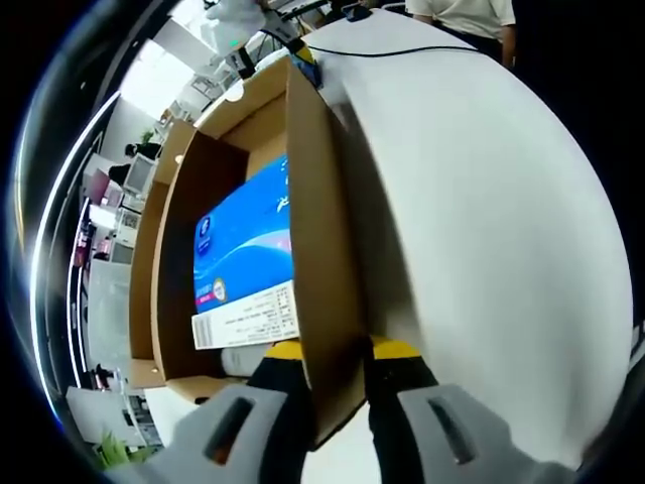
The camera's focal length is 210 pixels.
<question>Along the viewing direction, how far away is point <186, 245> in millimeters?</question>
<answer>about 175 mm</answer>
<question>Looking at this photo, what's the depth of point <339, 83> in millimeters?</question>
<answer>about 240 mm</answer>
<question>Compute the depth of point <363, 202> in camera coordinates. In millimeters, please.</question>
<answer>about 176 mm</answer>
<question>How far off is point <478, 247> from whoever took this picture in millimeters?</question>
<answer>about 127 mm</answer>
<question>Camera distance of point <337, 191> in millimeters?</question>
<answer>about 158 mm</answer>
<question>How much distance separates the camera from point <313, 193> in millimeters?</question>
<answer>about 121 mm</answer>
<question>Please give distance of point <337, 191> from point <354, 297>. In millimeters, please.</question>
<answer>about 79 mm</answer>
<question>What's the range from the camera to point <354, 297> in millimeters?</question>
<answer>about 134 mm</answer>
